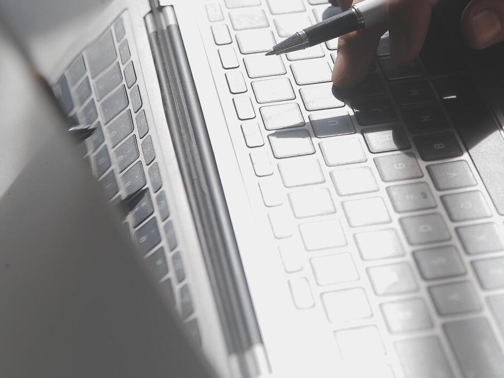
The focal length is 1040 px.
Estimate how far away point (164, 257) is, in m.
0.315
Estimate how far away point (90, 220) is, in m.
0.332
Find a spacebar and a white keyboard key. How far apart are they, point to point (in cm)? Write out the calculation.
Spacebar: pixel (490, 152), depth ≈ 35.7 cm
White keyboard key: pixel (347, 305), depth ≈ 31.1 cm
Offset across the image ≈ 6.6 cm
Depth offset = 35.7 - 31.1 = 4.6 cm
Straight-line distance = √(offset across the image² + depth offset²) = √(6.6² + 4.6²) = 8.0 cm
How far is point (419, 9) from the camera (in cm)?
37.2
